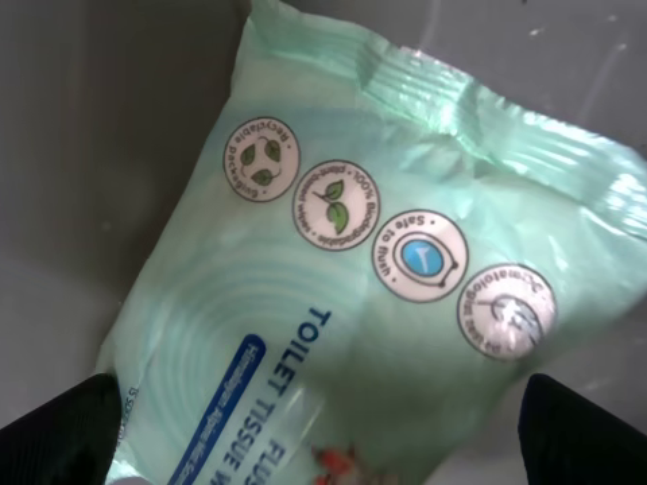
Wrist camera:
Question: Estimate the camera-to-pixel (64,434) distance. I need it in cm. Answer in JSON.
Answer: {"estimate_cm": 7.6}

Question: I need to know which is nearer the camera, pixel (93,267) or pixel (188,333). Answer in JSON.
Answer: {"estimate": "pixel (188,333)"}

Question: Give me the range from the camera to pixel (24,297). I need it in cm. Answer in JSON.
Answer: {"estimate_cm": 11.1}

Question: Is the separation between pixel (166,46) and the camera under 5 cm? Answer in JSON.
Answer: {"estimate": false}

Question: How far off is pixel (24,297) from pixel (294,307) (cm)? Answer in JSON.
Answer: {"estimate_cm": 7.9}

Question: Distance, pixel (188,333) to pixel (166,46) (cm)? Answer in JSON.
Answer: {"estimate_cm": 6.1}

